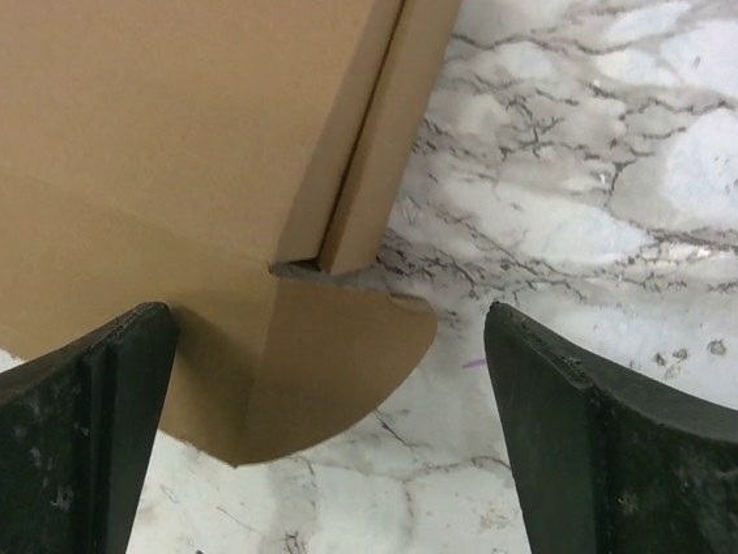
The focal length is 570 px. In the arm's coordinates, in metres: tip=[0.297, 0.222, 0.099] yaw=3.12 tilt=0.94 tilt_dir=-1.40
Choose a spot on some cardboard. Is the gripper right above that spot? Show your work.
Cardboard: pixel (92, 102)
Spot straight below the gripper: (340, 312)
Gap right in the picture ≈ -0.073 m
Gap up in the picture ≈ 0.062 m
Picture right, in the arm's axes = (cos(yaw), sin(yaw)) = (cos(3.12), sin(3.12)) = (-1.000, 0.022)
Picture up, in the arm's axes = (-sin(yaw), cos(yaw)) = (-0.022, -1.000)
Move = gap right × picture right + gap up × picture up = -0.073 × (-1.000, 0.022) + 0.062 × (-0.022, -1.000) = (0.072, -0.064) m
Goal = tip + move = (0.297, 0.222) + (0.072, -0.064) = (0.369, 0.158) m
Length of the move = √(0.072² + (-0.064)²) = 0.096 m
Lined up (within 0.02 m)? 0.096 ≥ 0.02, so no
